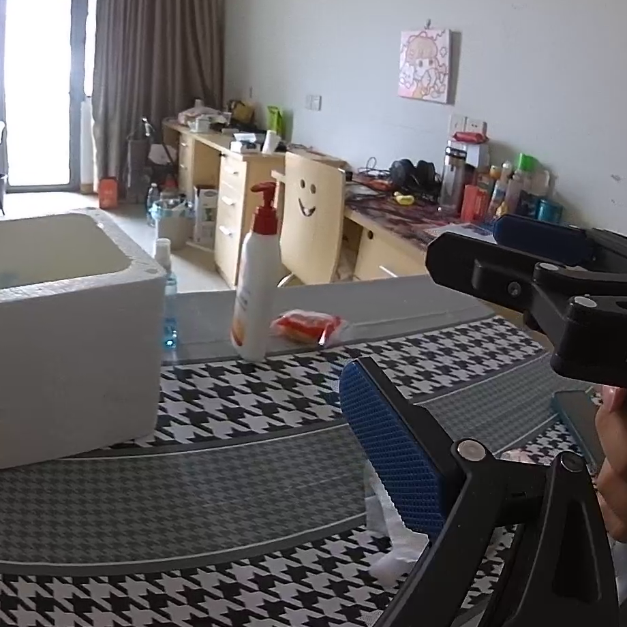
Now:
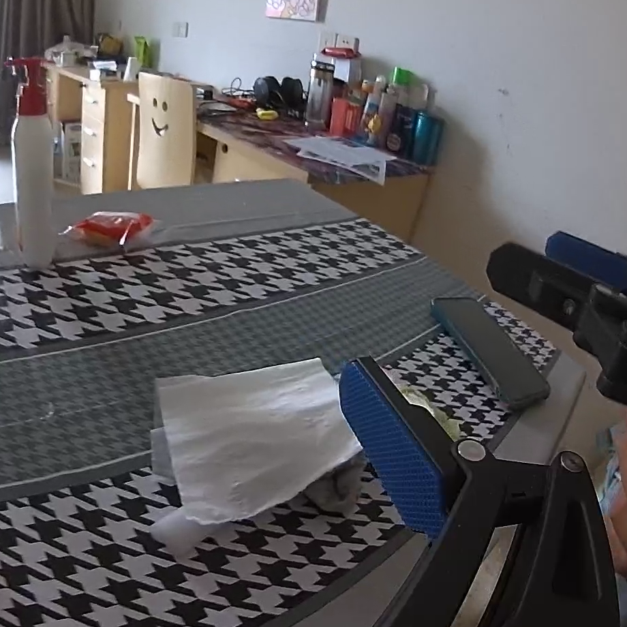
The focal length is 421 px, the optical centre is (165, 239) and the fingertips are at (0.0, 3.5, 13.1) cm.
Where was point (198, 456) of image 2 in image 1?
[402, 516]
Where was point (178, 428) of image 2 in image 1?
[388, 496]
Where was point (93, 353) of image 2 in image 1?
[313, 438]
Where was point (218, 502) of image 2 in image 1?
[417, 547]
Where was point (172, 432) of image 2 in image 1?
[384, 500]
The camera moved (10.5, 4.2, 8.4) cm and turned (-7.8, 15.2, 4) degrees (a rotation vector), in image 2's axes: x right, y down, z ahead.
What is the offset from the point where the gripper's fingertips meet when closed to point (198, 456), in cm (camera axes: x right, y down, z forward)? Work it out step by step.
Same point in image 1: (402, 516)
Lens distortion: too large to triangulate
Depth: about 20.9 cm
Right of the camera: about 1.8 cm
Down from the camera: about 12.0 cm
Offset = (right, down, depth) - fingertips = (1.8, 12.0, 20.9) - (0.0, 3.5, 13.1) = (1.8, 8.5, 7.8) cm
Is that point where the fingertips would close? no
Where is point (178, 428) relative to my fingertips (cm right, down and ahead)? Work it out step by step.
Same point in image 1: (388, 496)
Lens distortion: too large to triangulate
Depth: about 22.7 cm
Right of the camera: about 0.8 cm
Down from the camera: about 11.0 cm
Offset = (right, down, depth) - fingertips = (0.8, 11.0, 22.7) - (0.0, 3.5, 13.1) = (0.8, 7.5, 9.6) cm
Is that point where the fingertips would close? no
